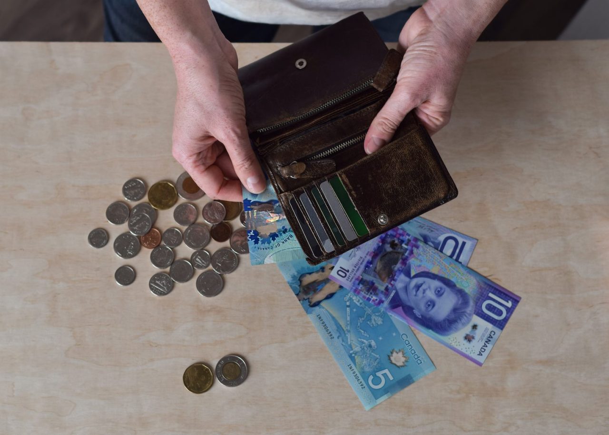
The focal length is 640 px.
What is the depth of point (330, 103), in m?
0.52
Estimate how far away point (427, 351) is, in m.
0.55
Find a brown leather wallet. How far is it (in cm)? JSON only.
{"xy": [332, 134], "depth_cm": 51.7}
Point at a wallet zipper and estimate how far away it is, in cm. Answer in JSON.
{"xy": [319, 107], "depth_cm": 52.1}
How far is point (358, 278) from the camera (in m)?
0.56
